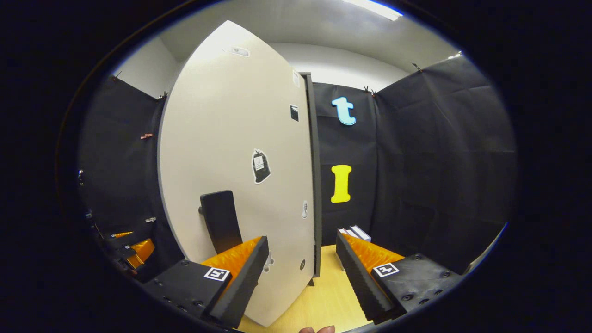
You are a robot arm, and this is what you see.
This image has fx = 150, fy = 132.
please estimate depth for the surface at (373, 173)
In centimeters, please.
Roughly 114.9 cm.

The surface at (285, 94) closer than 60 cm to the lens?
Yes

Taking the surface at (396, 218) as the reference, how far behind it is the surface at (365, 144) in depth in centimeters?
Close to 26.6 cm.

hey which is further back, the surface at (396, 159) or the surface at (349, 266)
I think the surface at (396, 159).

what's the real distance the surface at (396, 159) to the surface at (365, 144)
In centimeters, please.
Just about 30.7 cm.

